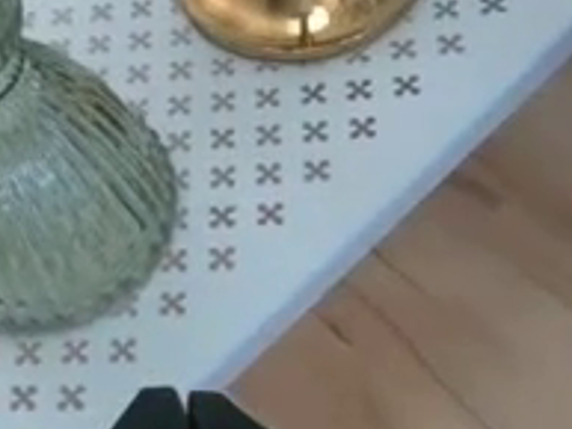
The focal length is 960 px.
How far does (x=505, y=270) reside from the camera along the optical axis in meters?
0.396

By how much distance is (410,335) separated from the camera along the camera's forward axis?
384 millimetres

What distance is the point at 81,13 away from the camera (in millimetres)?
268

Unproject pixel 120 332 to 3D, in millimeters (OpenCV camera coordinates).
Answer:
(-38, 27, 220)

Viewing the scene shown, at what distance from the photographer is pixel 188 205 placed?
0.773 ft

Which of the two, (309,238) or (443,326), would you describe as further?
(443,326)

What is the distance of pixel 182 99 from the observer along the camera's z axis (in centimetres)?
25.1

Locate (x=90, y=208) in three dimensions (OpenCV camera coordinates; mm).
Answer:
(-43, -1, 208)

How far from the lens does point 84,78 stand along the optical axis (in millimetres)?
210

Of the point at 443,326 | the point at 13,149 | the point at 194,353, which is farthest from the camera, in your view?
the point at 443,326

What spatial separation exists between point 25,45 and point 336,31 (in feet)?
0.282

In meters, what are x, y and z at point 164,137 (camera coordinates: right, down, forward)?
(-0.031, -0.019, 0.246)

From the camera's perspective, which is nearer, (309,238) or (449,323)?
(309,238)

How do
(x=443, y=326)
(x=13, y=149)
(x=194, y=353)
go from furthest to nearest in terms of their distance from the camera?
(x=443, y=326) > (x=194, y=353) > (x=13, y=149)

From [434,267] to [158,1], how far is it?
0.177 meters

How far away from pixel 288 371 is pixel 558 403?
96 mm

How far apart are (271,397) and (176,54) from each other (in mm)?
162

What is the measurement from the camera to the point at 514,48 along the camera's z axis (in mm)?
251

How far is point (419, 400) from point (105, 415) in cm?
18.5

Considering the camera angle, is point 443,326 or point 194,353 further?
point 443,326

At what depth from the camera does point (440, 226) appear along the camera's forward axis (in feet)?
1.334

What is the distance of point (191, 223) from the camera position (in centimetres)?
23.3
